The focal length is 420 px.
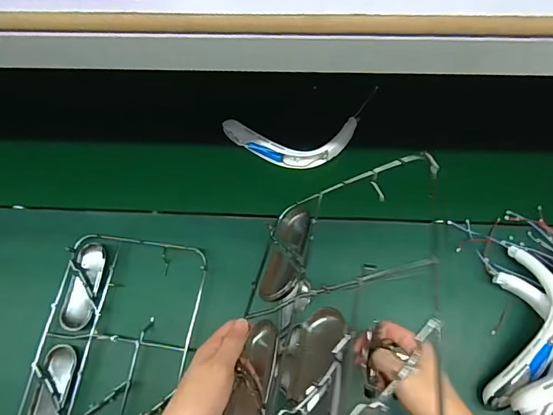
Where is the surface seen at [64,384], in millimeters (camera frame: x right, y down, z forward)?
(-320, 269, 670)

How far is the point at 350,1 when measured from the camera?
0.980 feet

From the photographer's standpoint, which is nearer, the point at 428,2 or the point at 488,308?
the point at 428,2

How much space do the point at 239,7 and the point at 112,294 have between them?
1.792ft

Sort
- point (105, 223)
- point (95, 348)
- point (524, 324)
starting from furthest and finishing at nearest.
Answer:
point (105, 223) → point (95, 348) → point (524, 324)

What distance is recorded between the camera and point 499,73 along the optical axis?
0.714 metres

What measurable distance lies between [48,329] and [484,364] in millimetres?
676

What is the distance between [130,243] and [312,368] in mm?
451

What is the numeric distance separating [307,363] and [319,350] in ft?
0.051

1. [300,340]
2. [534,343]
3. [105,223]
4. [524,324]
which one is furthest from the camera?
[105,223]

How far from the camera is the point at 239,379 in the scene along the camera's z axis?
428mm

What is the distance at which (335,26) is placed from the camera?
298mm

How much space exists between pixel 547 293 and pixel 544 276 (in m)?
0.027

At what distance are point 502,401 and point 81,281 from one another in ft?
2.179

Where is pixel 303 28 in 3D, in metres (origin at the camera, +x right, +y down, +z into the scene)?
(0.020, -0.128, 0.298)

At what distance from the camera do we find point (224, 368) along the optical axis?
1.357 feet

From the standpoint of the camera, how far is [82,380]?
0.666 meters

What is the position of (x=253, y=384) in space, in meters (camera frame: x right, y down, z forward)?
(-0.022, 0.174, 0.422)

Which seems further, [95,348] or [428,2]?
[95,348]

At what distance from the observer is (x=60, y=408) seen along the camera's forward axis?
65.2 centimetres

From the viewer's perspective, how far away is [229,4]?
0.305 m

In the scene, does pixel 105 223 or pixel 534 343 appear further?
pixel 105 223

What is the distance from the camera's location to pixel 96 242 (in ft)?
2.371
